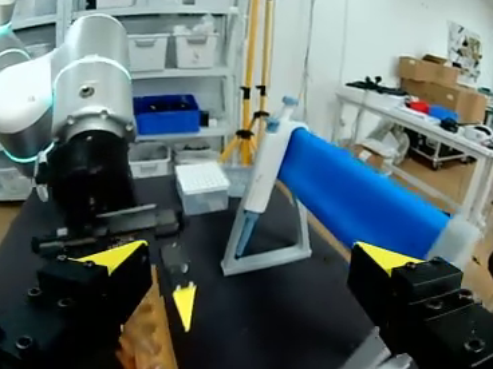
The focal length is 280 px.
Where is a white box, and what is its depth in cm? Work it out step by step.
Position in the image: (202, 182)
Endpoints: (179, 191), (228, 185)
Size in the image = √((228 - 179)² + (191 - 185)²) = 49 px
True size ≈ 10.7 cm
Distance = focal length × true size / size in the image = 280 × 10.7 / 49 = 61.1 cm
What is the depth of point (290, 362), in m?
0.28
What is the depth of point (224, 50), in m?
2.18
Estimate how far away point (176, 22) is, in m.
1.97
